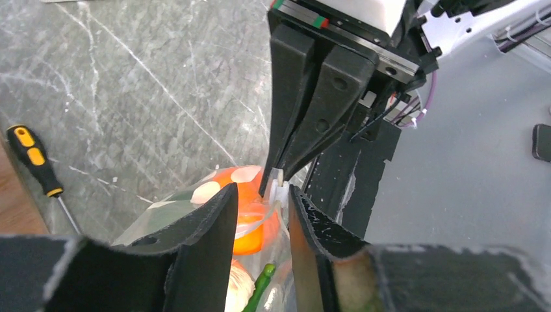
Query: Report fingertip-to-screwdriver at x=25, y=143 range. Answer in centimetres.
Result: 37.1 centimeters
